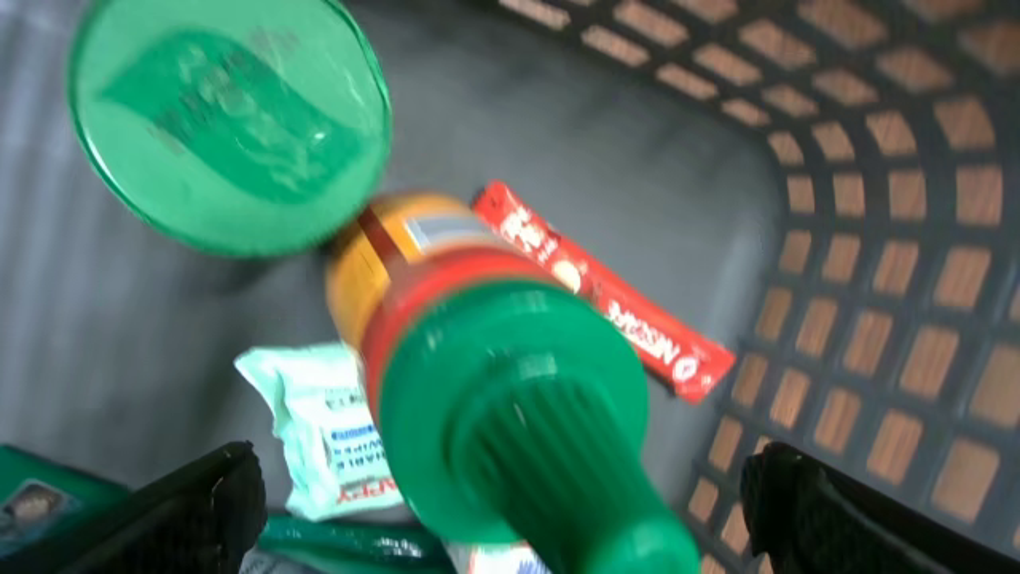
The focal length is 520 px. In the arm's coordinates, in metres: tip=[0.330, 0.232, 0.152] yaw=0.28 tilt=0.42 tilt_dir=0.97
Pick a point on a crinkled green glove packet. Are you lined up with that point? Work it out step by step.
Crinkled green glove packet: at (306, 380)
Going straight down, the gripper lands at: (506, 471)
Error right in the image ≈ -0.040 m
Error up in the image ≈ -0.019 m, ignoring height (the point only appears above the landing spot because of the viewpoint)
Image right, in the arm's axes = (cos(yaw), sin(yaw)) = (cos(0.28), sin(0.28)) = (0.961, 0.276)
Image up, in the arm's axes = (-sin(yaw), cos(yaw)) = (-0.276, 0.961)
Move = error right * image right + error up * image up = -0.040 * (0.961, 0.276) + (-0.019) * (-0.276, 0.961) = (-0.033, -0.029) m
Target = tip + move = (0.330, 0.232) + (-0.033, -0.029) = (0.297, 0.203) m
Length of the move = sqrt((-0.033)^2 + (-0.029)^2) = 0.044 m
Lined up (within 0.02 m)? 0.044 >= 0.02, so no
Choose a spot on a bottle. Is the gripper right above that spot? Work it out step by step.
Bottle: at (507, 389)
Going straight down, the gripper lands at: (506, 471)
Error right in the image ≈ -0.001 m
Error up in the image ≈ 0.016 m
Image right, in the arm's axes = (cos(yaw), sin(yaw)) = (cos(0.28), sin(0.28)) = (0.961, 0.276)
Image up, in the arm's axes = (-sin(yaw), cos(yaw)) = (-0.276, 0.961)
Move = error right * image right + error up * image up = -0.001 * (0.961, 0.276) + 0.016 * (-0.276, 0.961) = (-0.005, 0.015) m
Target = tip + move = (0.330, 0.232) + (-0.005, 0.015) = (0.325, 0.247) m
Length of the move = sqrt((-0.005)^2 + 0.015^2) = 0.016 m
Lined up (within 0.02 m)? 0.016 < 0.02, so yes
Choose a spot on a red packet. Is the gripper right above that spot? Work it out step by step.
Red packet: at (689, 359)
Going straight down, the gripper lands at: (506, 471)
Error right in the image ≈ 0.137 m
Error up in the image ≈ -0.031 m, ignoring height (the point only appears above the landing spot because of the viewpoint)
Image right, in the arm's axes = (cos(yaw), sin(yaw)) = (cos(0.28), sin(0.28)) = (0.961, 0.276)
Image up, in the arm's axes = (-sin(yaw), cos(yaw)) = (-0.276, 0.961)
Move = error right * image right + error up * image up = 0.137 * (0.961, 0.276) + (-0.031) * (-0.276, 0.961) = (0.140, 0.008) m
Target = tip + move = (0.330, 0.232) + (0.140, 0.008) = (0.470, 0.240) m
Length of the move = sqrt(0.140^2 + 0.008^2) = 0.140 m
Lined up (within 0.02 m)? 0.140 >= 0.02, so no
